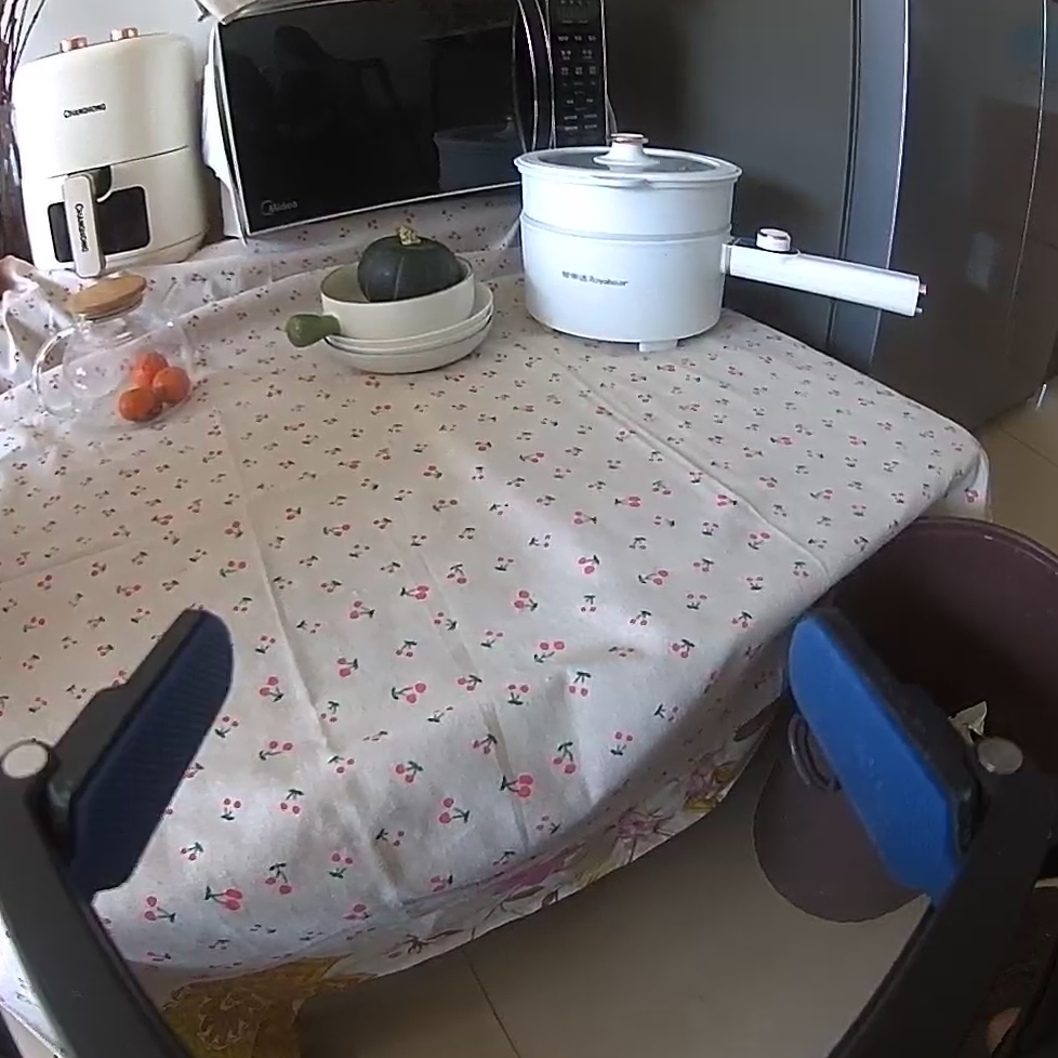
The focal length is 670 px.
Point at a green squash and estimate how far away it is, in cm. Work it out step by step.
Location: (396, 268)
Edges: (358, 280), (449, 249)
Size in the image = sqrt((449 - 358)^2 + (280 - 249)^2) = 96 px
True size ≈ 9.3 cm
Depth = focal length * true size / size in the image = 670 * 9.3 / 96 = 64.9 cm
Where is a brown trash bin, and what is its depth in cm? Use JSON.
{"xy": [967, 610], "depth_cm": 44.5}
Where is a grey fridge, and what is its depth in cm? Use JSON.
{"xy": [864, 0], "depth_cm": 52.1}
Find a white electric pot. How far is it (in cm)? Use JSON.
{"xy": [624, 229], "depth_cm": 58.4}
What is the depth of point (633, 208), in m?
0.57
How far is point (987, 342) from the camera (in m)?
0.83
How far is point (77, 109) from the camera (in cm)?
56.6
